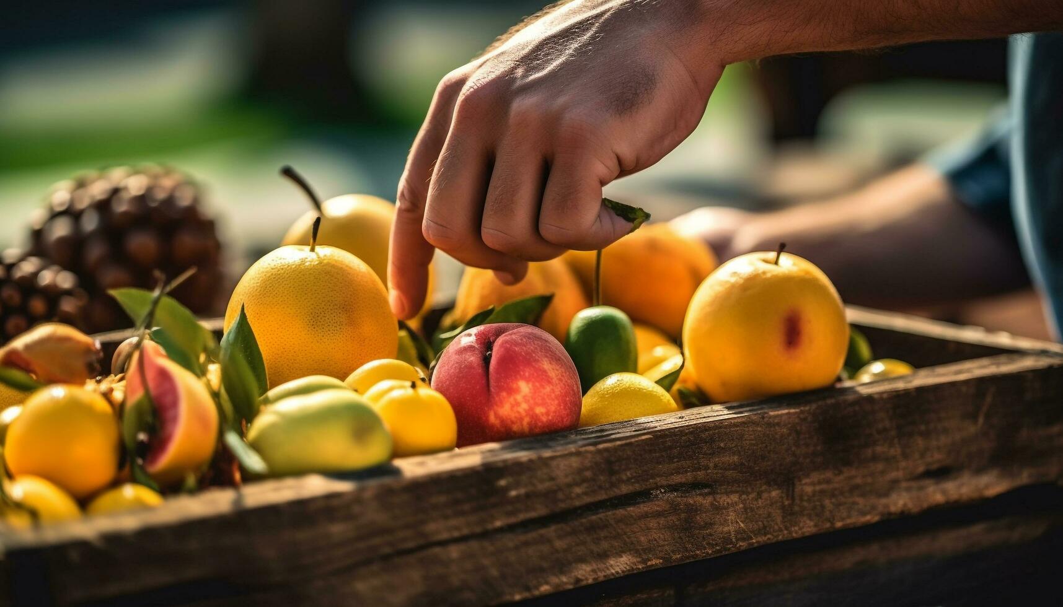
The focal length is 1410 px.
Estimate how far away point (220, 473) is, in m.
0.615
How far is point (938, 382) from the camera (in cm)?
72.6
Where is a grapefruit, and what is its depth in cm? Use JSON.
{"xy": [765, 329], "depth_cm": 70.9}
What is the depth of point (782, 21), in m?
0.753
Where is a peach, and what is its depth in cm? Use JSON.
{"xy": [508, 383], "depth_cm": 65.3}
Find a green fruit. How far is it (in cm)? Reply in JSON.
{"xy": [320, 434], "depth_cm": 59.2}
